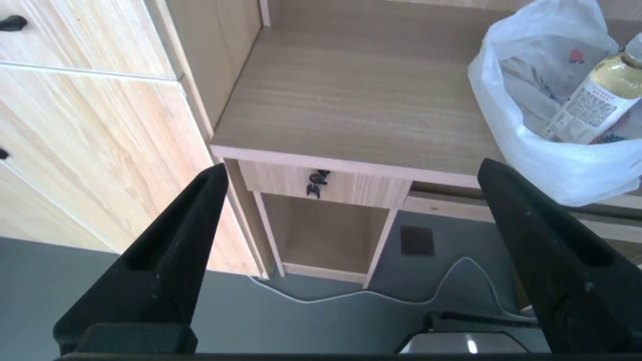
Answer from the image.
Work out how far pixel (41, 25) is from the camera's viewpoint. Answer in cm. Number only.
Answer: 37.0
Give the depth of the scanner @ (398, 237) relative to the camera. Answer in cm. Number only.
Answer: no scanner visible
